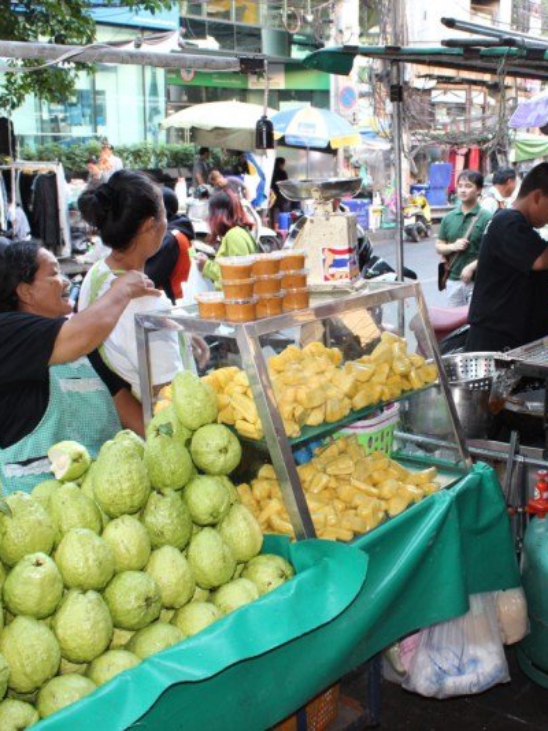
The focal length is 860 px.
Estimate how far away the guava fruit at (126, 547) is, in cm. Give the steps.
Edges: (117, 517), (141, 570)
Physical size ≈ 14.4 cm
Apparent size = √((141 − 117)² + (570 − 517)²) = 58 px
Distance = focal length × physical size ÷ apparent size = 860 × 14.4 ÷ 58 = 213.5 cm
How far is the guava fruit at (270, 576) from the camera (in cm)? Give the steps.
Edges: (255, 586), (284, 558)
Physical size ≈ 11.1 cm
Apparent size = √((284 − 255)² + (586 − 558)²) = 40 px
Distance = focal length × physical size ÷ apparent size = 860 × 11.1 ÷ 40 = 238.7 cm
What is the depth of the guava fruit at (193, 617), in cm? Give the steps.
Edges: (178, 628), (214, 604)
Physical size ≈ 11.1 cm
Apparent size = √((214 − 178)² + (628 − 604)²) = 43 px
Distance = focal length × physical size ÷ apparent size = 860 × 11.1 ÷ 43 = 222.0 cm
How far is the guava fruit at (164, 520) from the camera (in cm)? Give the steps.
Edges: (168, 490), (168, 545)
Physical size ≈ 14.5 cm
Apparent size = 545 − 490 = 55 px
Distance = focal length × physical size ÷ apparent size = 860 × 14.5 ÷ 55 = 226.7 cm
